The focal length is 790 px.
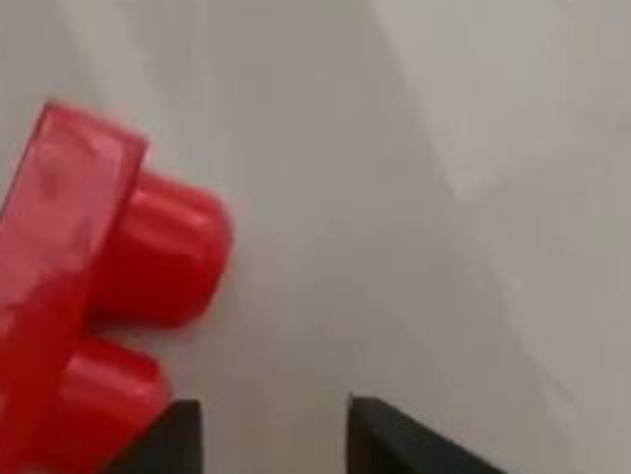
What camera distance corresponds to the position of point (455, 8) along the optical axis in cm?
17.6

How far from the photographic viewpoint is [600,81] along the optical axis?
6.98 inches

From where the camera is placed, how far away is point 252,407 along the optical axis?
0.15 m

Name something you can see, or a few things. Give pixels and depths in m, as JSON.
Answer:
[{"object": "red brick", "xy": [59, 298], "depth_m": 0.123}]

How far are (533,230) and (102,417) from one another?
95 mm

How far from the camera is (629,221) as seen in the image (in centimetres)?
17.2

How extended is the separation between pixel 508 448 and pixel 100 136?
0.10 m

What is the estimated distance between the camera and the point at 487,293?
16.5 centimetres

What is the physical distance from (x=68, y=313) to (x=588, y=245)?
10.5 cm

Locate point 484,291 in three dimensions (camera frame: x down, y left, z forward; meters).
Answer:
(0.011, -0.033, 0.165)

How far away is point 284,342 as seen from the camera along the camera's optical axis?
0.16 metres

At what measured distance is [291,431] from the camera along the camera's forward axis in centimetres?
15.4

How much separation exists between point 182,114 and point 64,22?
0.106 feet

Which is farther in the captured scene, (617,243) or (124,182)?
(617,243)

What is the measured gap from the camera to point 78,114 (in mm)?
129

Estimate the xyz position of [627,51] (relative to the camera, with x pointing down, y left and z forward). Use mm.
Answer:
(-38, -63, 179)

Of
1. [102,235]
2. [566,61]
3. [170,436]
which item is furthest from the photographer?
[566,61]
